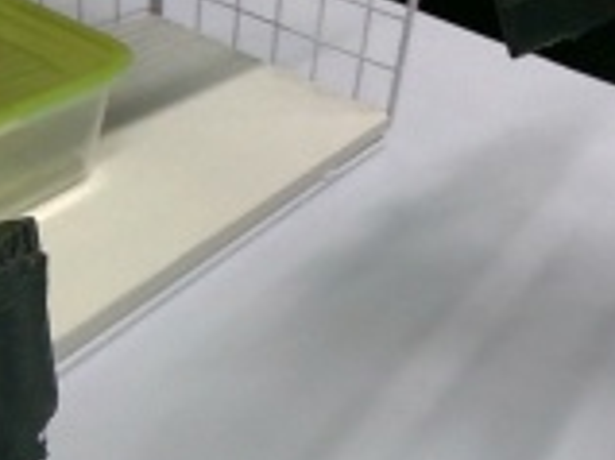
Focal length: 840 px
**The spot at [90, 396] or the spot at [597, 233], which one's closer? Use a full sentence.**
The spot at [597, 233] and the spot at [90, 396] differ in depth, and the closer of them is the spot at [90, 396].

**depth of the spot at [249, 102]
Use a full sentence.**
Relative to the camera, the spot at [249, 102] sits at a depth of 404 mm.

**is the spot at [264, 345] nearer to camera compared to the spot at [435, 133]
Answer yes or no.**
yes

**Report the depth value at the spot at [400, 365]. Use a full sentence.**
The camera is separated from the spot at [400, 365] by 295 mm.

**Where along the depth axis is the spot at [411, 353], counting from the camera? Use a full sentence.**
The range from the camera to the spot at [411, 353] is 301 mm.

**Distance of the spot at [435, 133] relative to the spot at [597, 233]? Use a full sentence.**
From the spot at [597, 233] to the spot at [435, 133] it is 102 mm.

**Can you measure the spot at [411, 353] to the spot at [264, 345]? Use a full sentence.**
From the spot at [411, 353] to the spot at [264, 345] it is 53 mm.

